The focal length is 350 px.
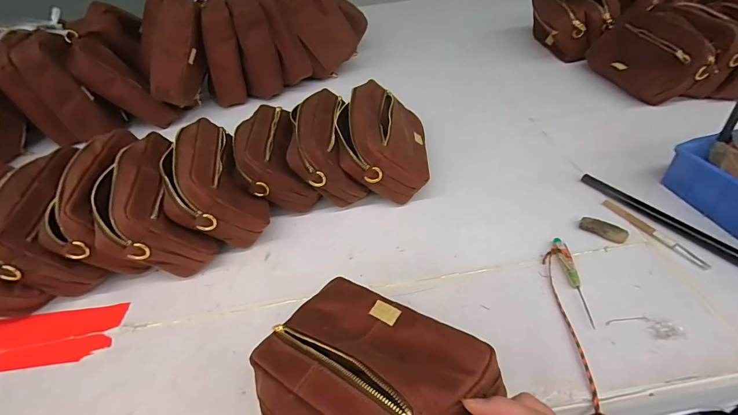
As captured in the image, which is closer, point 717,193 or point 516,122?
point 717,193

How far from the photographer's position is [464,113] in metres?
0.732

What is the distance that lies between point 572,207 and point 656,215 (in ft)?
0.306

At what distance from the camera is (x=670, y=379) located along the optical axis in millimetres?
323

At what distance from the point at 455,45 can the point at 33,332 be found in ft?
3.303

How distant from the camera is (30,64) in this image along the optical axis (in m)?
0.611

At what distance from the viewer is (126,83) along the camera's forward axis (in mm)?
685

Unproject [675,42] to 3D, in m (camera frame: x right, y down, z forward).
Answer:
(0.543, -0.292, 0.625)

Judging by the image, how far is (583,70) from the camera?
2.617ft

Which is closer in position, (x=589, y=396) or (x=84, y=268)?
(x=589, y=396)

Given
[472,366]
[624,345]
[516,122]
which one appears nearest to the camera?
[472,366]

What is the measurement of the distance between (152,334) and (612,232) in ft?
1.849

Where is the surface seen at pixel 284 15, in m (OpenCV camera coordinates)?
(-0.174, -0.395, 0.727)

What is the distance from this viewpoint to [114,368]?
14.89 inches

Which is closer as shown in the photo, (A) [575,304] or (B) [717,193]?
(A) [575,304]

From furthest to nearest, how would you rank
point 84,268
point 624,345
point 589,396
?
point 84,268
point 624,345
point 589,396

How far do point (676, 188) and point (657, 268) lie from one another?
0.519ft

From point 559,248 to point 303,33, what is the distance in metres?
0.692

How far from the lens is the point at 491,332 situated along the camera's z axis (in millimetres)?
368

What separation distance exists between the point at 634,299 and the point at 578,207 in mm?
147

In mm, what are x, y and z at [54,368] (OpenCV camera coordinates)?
(-342, 175, 383)

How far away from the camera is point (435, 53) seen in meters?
0.951

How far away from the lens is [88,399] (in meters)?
0.354
